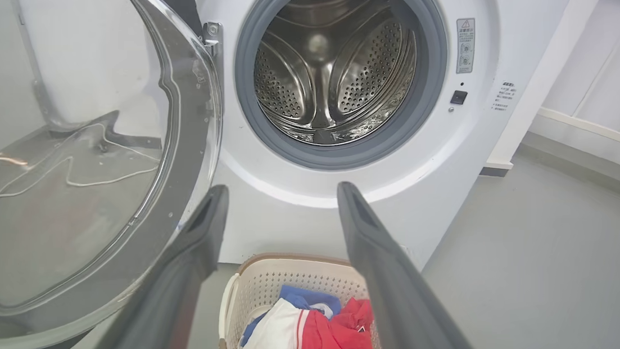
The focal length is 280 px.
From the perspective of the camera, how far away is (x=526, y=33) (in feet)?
1.325

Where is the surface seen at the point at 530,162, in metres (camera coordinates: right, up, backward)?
(1.148, 0.063, -1.466)

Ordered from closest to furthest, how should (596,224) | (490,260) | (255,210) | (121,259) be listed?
1. (121,259)
2. (255,210)
3. (490,260)
4. (596,224)

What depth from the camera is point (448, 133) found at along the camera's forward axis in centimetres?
51.1

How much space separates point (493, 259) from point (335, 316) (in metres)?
0.593

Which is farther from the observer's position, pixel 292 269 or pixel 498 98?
pixel 292 269

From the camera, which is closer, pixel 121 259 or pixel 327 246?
pixel 121 259

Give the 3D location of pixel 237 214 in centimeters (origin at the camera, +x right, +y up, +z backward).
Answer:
(-15.2, -8.4, -56.7)

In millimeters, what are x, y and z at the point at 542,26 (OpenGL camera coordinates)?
(337, 215, -399)

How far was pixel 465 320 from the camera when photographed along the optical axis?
65.3cm

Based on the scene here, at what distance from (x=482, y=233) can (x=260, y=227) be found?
0.769m

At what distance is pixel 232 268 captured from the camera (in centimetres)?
66.7

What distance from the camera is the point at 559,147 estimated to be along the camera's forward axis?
61.15 inches

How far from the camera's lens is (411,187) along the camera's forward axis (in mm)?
552

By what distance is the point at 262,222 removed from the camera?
58.3 cm

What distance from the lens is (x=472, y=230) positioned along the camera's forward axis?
94.9 cm

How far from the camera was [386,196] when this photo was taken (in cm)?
56.2

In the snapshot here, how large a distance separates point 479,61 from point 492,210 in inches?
31.77

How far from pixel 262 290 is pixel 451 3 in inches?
23.58

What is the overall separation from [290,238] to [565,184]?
1.426 metres

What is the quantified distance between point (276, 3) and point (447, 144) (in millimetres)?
378

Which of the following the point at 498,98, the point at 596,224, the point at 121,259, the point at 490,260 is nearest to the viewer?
the point at 121,259

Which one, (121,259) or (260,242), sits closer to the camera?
(121,259)
